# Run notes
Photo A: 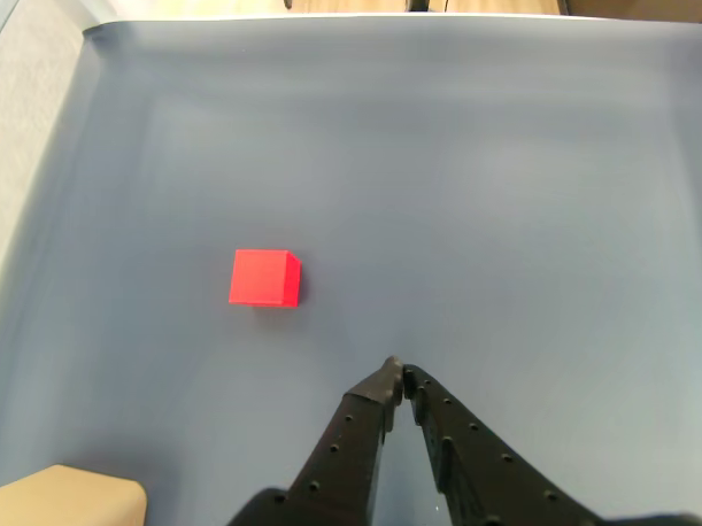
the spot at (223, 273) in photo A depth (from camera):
213 millimeters.
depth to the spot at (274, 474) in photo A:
185 millimeters.
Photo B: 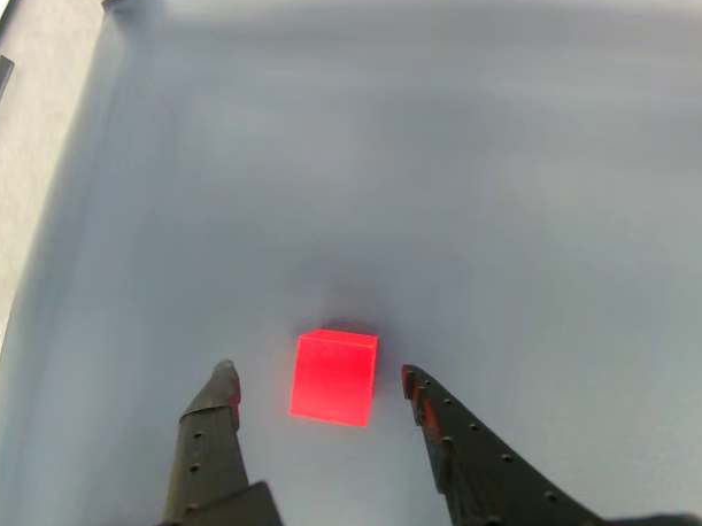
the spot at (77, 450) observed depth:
167 millimeters.
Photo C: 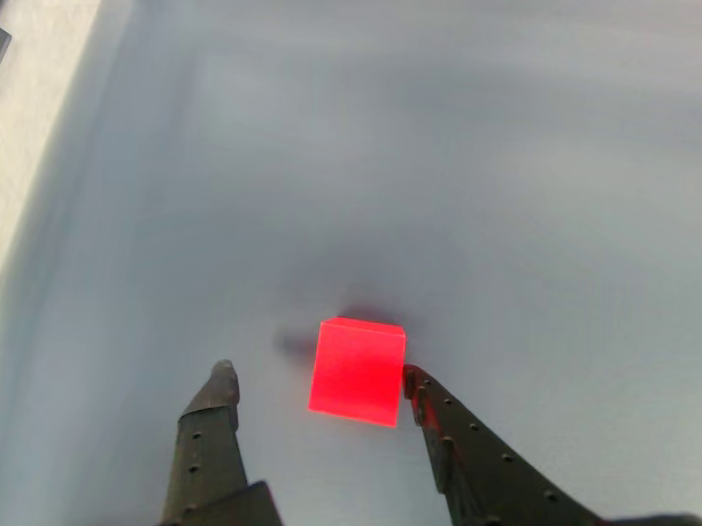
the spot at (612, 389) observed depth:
138 millimeters.
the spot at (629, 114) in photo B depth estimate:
160 millimeters.
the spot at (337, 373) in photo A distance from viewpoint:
194 millimeters.
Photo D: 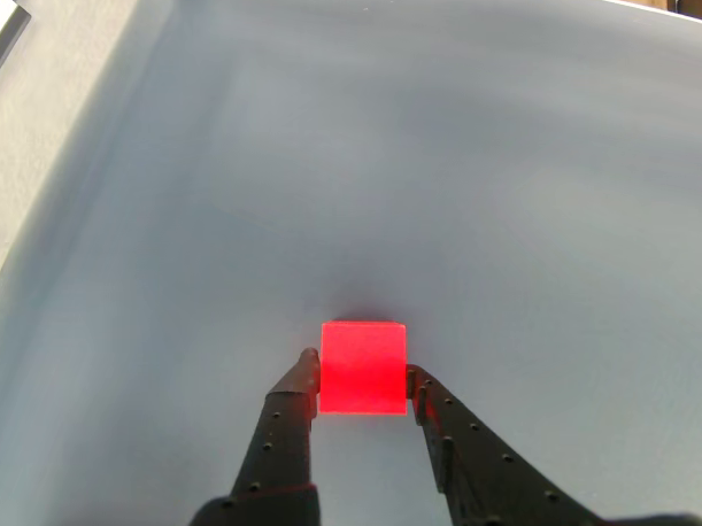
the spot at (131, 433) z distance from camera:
153 millimeters.
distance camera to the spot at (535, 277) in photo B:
158 millimeters.
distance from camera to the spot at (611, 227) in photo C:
146 millimeters.
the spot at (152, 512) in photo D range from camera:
145 millimeters.
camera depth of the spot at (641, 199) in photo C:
147 millimeters.
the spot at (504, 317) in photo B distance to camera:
158 millimeters.
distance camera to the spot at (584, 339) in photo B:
154 millimeters.
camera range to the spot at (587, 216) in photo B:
158 millimeters.
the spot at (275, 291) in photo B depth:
169 millimeters.
